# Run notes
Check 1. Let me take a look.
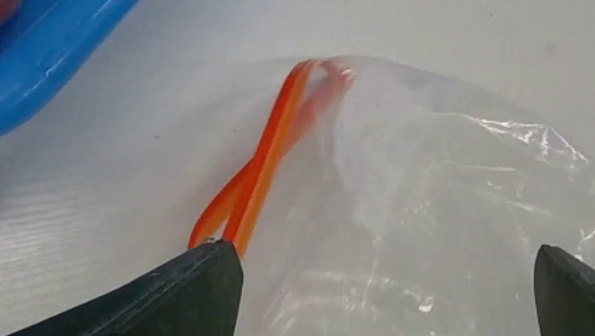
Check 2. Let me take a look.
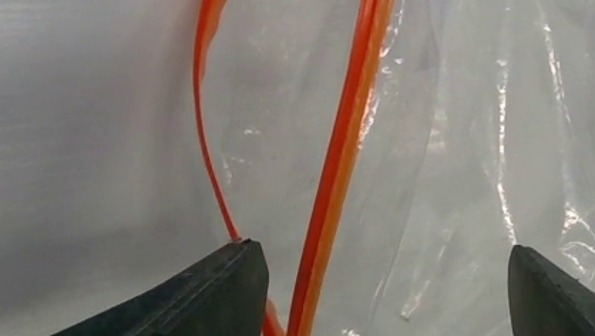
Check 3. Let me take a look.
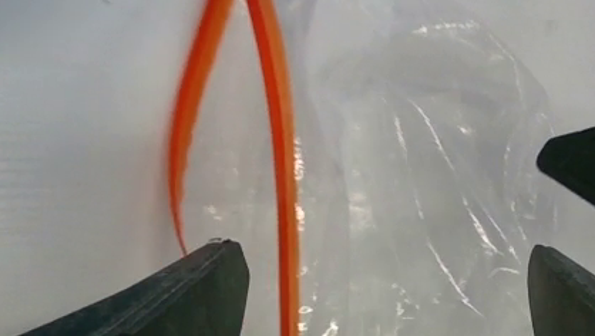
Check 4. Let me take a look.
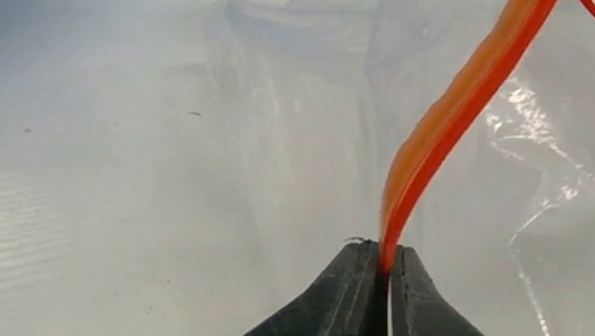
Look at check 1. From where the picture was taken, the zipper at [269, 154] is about 35.0 cm away.
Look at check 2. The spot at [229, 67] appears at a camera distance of 21.3 cm.
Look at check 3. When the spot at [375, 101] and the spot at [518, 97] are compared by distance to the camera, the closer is the spot at [375, 101].
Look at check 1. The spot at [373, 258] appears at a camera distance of 39.0 cm.
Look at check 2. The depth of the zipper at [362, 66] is 23.2 cm.
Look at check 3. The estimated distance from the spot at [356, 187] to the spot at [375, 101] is 5.4 cm.
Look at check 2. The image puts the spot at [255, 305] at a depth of 14.4 cm.
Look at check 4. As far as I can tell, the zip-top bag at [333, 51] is 45.3 cm from the camera.
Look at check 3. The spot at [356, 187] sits 34.2 cm from the camera.
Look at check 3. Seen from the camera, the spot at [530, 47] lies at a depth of 46.2 cm.
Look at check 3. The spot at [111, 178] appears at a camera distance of 27.0 cm.
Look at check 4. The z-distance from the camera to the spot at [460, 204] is 48.2 cm.
